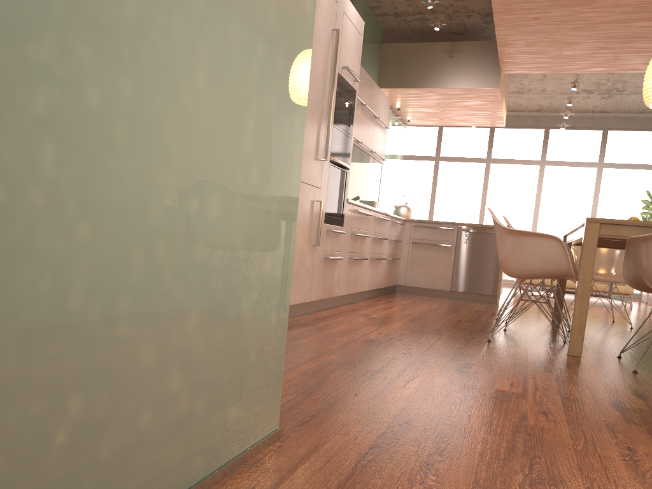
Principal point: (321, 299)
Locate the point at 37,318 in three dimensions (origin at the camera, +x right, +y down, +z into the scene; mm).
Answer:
(-355, 24, 703)

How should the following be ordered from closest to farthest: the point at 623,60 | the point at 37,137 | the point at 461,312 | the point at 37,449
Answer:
the point at 37,137, the point at 37,449, the point at 461,312, the point at 623,60

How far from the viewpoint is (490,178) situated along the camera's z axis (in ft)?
36.9

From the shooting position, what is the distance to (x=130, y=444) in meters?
0.91

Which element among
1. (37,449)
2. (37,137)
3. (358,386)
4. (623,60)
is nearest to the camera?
(37,137)

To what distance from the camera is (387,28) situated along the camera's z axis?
744 centimetres

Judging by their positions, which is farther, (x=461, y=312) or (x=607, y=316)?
(x=607, y=316)

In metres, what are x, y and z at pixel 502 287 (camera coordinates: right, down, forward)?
(2.20, -0.14, 6.87)

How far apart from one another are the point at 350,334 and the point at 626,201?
924 centimetres

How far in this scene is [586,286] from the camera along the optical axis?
326 cm

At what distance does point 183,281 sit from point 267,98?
1.55 ft

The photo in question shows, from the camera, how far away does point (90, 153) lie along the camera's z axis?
75cm

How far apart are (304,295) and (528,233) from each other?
1.52 metres

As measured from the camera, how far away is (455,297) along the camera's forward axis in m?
6.62

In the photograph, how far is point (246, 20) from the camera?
109 cm

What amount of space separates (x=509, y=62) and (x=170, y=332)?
6668 mm

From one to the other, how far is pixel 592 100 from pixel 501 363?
871 cm

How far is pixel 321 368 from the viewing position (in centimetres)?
236

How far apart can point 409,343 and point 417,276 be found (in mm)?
3637

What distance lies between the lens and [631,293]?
29.2ft

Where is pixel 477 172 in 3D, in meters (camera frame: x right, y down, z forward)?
(3.13, -2.55, 11.33)

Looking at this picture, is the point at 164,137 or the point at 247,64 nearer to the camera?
the point at 164,137

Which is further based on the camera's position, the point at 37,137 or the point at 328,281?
the point at 328,281
